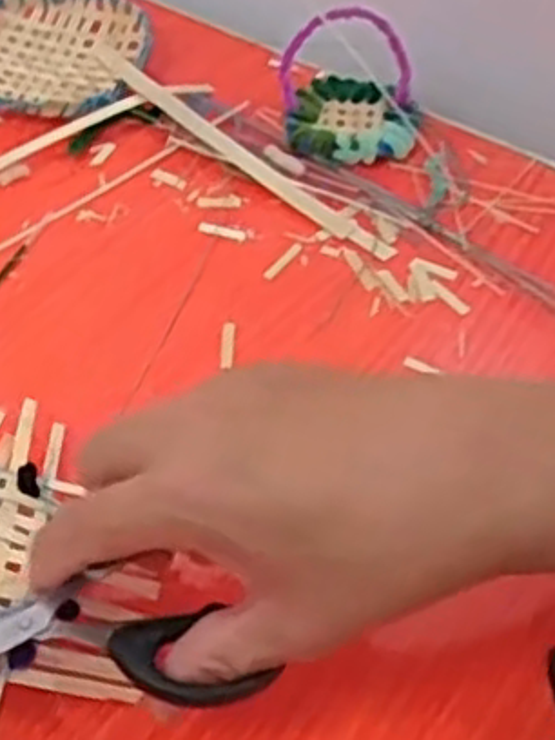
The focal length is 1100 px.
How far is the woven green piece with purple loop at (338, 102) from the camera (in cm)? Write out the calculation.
Opposite edges: (350, 5), (350, 166)
Actual span ≈ 7.9 cm
Span in the image = 166 - 5 = 161 px
Distance from the camera = focal length × actual span / span in the image = 1100 × 7.9 / 161 = 54.0 cm
